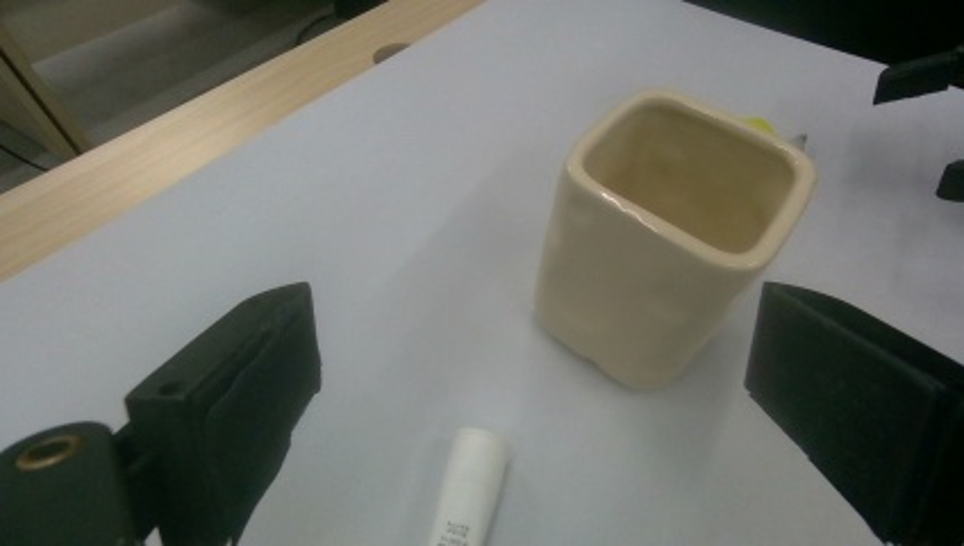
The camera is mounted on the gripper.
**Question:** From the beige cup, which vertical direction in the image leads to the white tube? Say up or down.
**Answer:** down

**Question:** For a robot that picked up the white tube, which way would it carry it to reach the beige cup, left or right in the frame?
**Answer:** right

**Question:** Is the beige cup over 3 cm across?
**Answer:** yes

